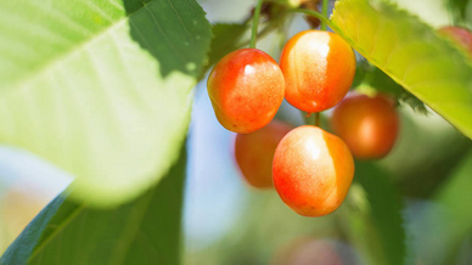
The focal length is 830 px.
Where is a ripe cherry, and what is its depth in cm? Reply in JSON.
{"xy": [313, 170], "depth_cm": 20.9}
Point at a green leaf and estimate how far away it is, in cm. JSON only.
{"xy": [432, 75], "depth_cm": 18.1}
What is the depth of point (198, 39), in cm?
19.3
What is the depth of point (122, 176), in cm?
16.3
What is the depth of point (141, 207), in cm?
27.4
